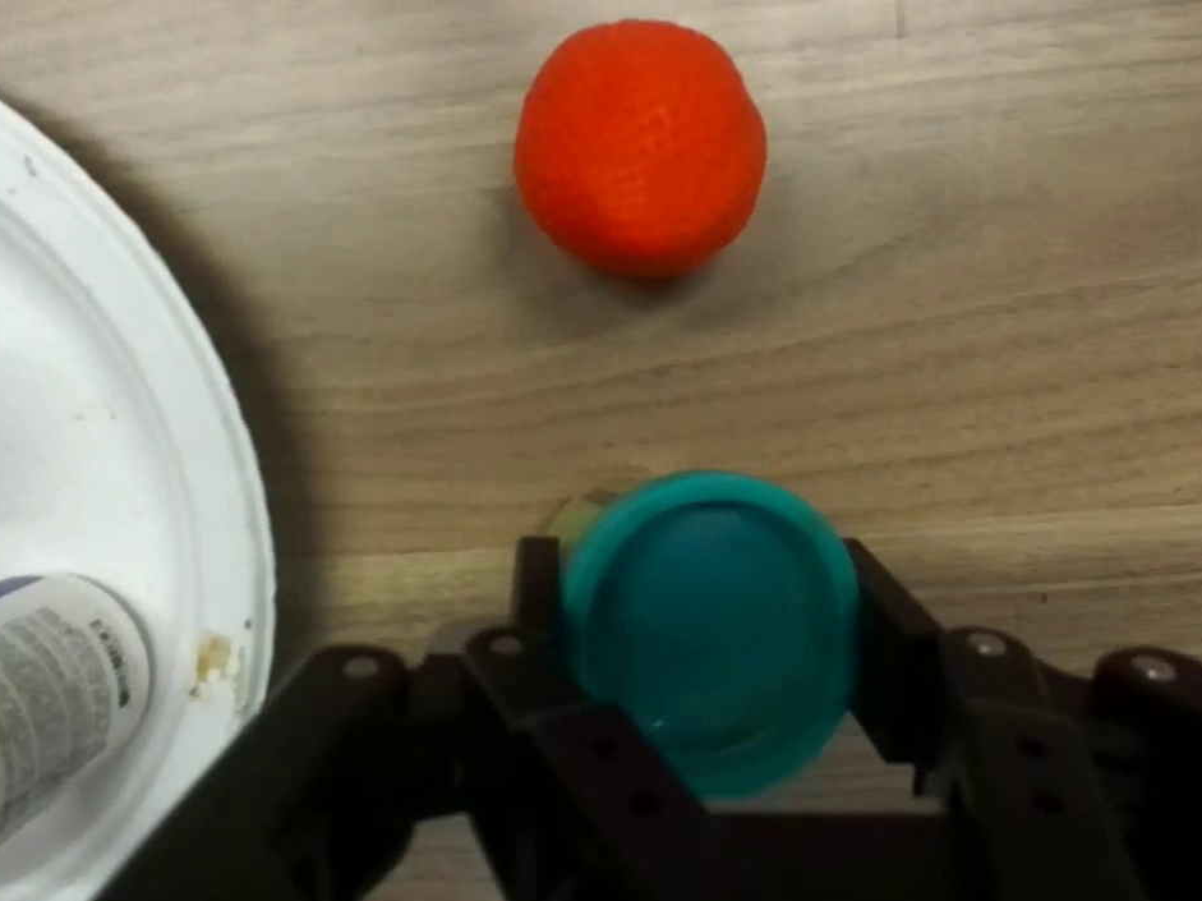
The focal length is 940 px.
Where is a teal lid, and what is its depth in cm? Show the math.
Position in the image: (712, 577)
Edges: (602, 512), (837, 725)
Apparent size = √((837 − 602)² + (725 − 512)²) = 317 px
Actual size ≈ 5.1 cm
Distance from the camera = focal length × actual size / apparent size = 940 × 5.1 / 317 = 15.1 cm
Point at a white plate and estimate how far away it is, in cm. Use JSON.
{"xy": [24, 438], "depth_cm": 20.9}
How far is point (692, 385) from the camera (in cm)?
20.0
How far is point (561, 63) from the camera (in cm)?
16.2
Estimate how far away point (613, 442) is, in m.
0.20
